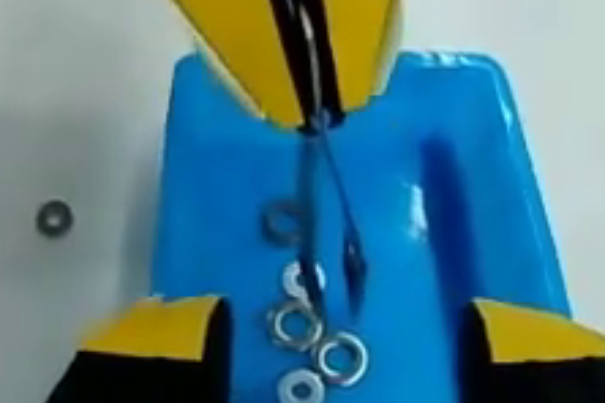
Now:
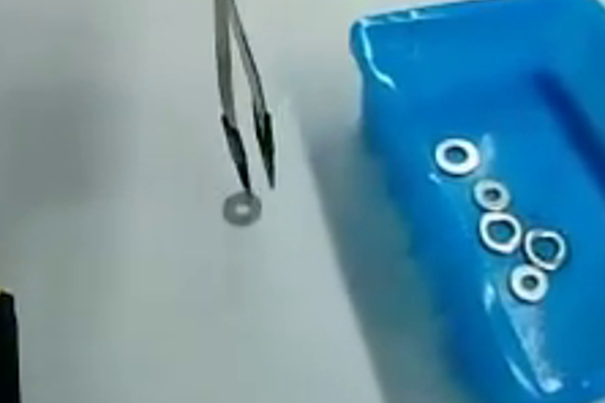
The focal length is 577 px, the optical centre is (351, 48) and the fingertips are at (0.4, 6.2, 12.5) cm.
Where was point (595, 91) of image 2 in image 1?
[478, 177]
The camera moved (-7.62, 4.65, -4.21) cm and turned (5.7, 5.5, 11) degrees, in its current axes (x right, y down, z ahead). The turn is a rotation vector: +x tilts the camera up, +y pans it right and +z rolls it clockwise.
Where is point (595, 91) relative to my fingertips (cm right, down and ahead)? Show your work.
Same point in image 1: (478, 177)
Lens distortion: too large to triangulate
Estimated depth ≈ 25.9 cm
Right of the camera ≈ 11.7 cm
Down from the camera ≈ 2.1 cm
Offset = (right, down, depth) - fingertips = (11.7, 2.1, 25.9) - (0.4, 6.2, 12.5) = (11.3, -4.1, 13.4) cm
Is that point where the fingertips would close? no
